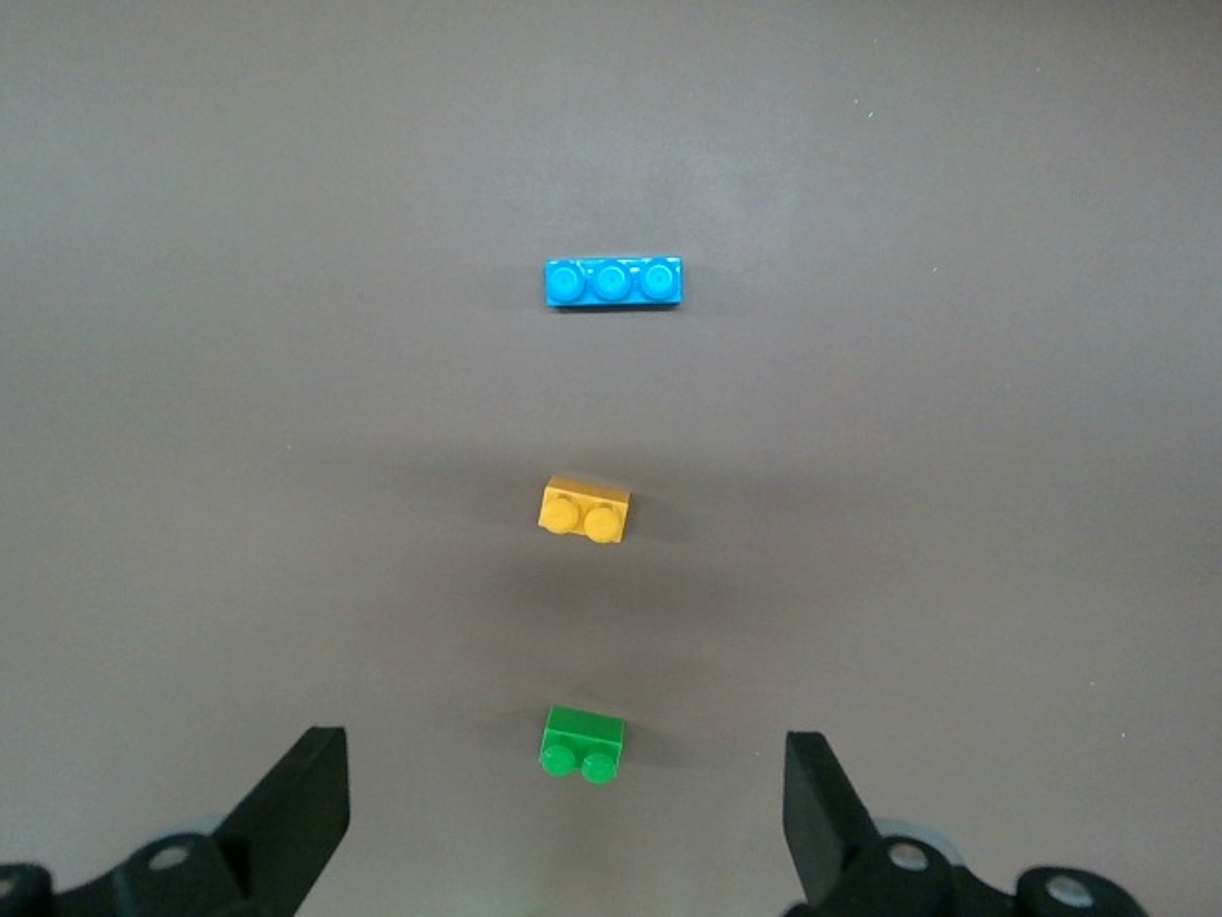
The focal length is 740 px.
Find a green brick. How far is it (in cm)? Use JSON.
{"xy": [583, 740], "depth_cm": 58.1}
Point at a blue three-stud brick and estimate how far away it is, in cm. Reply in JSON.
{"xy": [575, 281], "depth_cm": 49.7}
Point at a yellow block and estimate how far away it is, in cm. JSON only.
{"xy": [579, 507], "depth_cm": 54.5}
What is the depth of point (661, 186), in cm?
53.0
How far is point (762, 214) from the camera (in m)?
0.532
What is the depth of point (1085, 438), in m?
0.559
